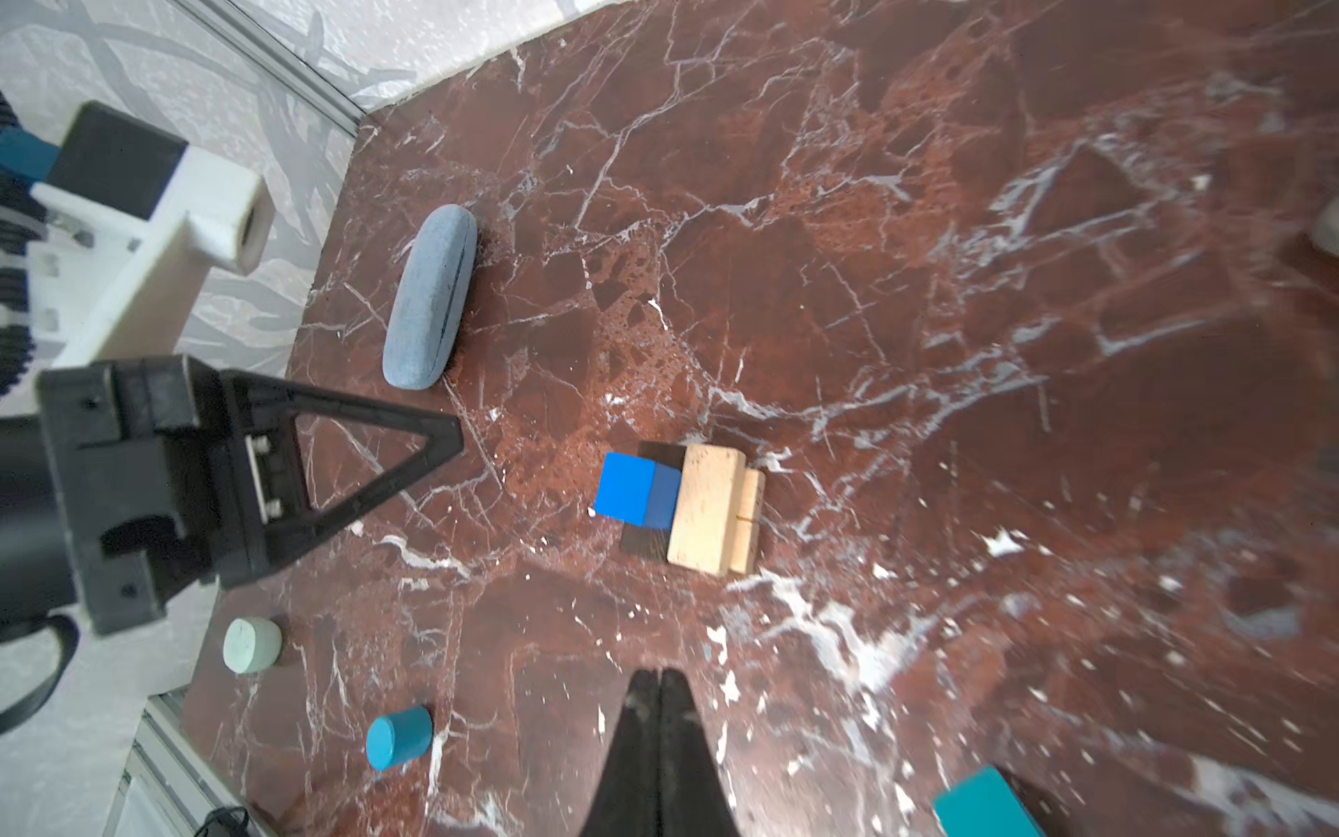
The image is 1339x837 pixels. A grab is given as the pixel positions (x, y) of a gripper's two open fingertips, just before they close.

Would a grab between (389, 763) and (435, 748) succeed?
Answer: Yes

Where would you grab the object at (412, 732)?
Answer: [[408, 692], [414, 777]]

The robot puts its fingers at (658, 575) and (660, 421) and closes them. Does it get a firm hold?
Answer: Yes

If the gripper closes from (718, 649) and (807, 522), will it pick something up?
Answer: No

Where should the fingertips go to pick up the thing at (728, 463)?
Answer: [[679, 570], [680, 430]]

